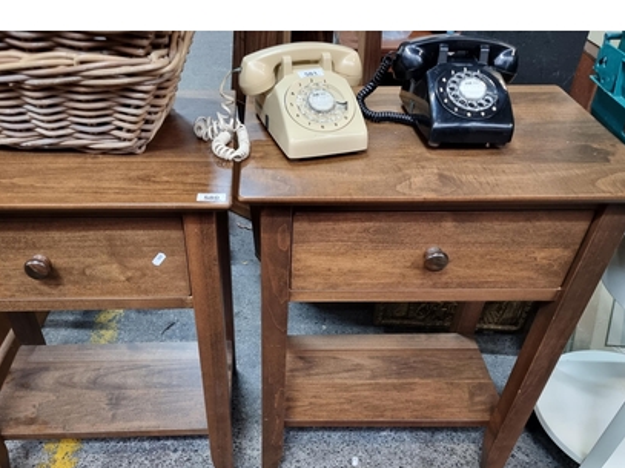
The length of the table drawer at <435, 247> is about 49 cm.
In real life, the number dial plate at <318, 105> is about 12 cm long.
The true width of the cream rotary telephone at <307, 97> is 21 cm.
Width-wise, the coiled telephone cord at <224, 129> comes in at 9 cm.
